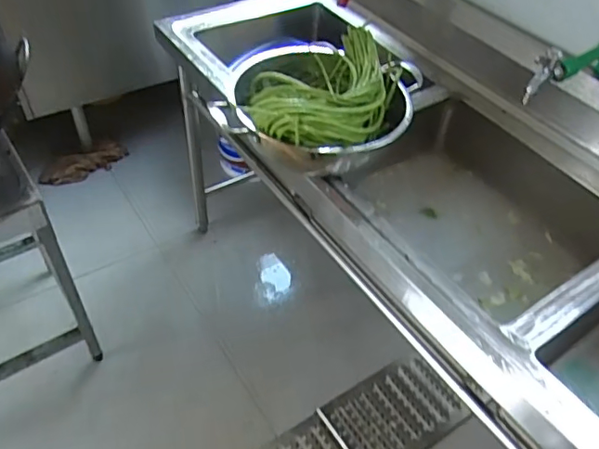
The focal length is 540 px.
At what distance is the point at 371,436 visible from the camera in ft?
4.573

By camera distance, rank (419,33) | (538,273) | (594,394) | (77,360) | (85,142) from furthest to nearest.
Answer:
(85,142), (77,360), (419,33), (538,273), (594,394)

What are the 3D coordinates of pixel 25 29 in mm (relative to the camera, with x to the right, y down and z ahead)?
(-836, -598, 1668)

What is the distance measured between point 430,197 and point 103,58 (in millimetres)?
1344

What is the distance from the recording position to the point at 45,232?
3.741ft

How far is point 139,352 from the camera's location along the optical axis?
58.79 inches

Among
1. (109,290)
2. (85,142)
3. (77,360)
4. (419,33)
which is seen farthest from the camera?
(85,142)

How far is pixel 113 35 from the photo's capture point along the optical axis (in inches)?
75.52

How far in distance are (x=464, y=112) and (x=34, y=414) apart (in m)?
1.280

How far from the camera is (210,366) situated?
146.5cm

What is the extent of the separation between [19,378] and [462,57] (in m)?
1.369

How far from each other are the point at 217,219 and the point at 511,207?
1.006 metres

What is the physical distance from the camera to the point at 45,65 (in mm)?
1766

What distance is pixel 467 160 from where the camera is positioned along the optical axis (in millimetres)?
1222

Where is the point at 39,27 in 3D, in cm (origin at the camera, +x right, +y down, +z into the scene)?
(-82.1, -62.4, 172.3)

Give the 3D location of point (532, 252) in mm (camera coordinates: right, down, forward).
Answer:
(477, 58, 1082)

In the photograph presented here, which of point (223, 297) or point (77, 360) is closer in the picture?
point (77, 360)

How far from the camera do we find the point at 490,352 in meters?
0.742

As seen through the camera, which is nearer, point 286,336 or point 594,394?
point 594,394

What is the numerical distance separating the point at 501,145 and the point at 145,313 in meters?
1.085

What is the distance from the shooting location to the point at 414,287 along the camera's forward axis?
32.17 inches

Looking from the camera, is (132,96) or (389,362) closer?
(389,362)

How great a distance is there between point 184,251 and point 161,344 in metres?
0.377
